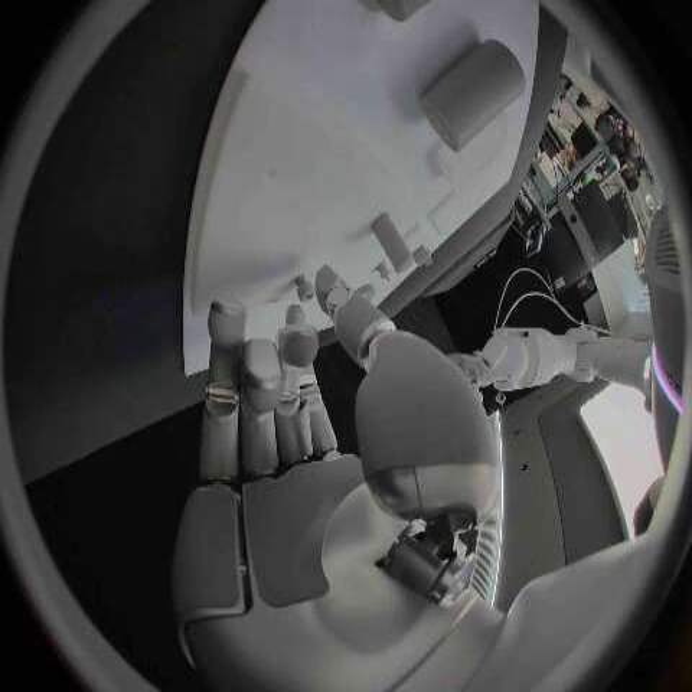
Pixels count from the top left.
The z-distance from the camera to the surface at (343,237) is 0.139 meters.
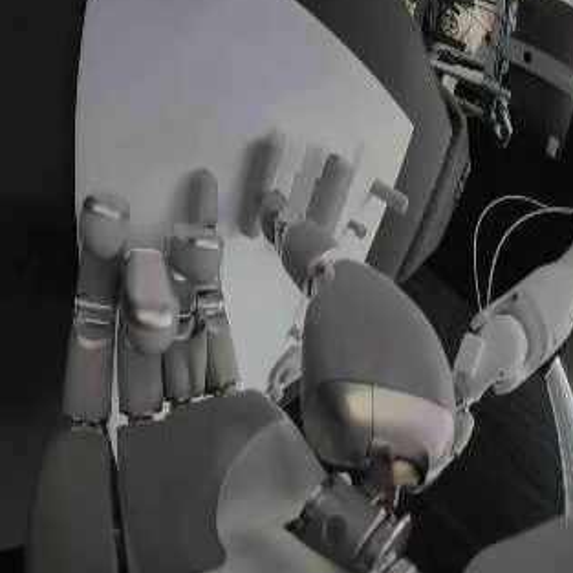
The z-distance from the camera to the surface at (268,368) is 0.312 meters.
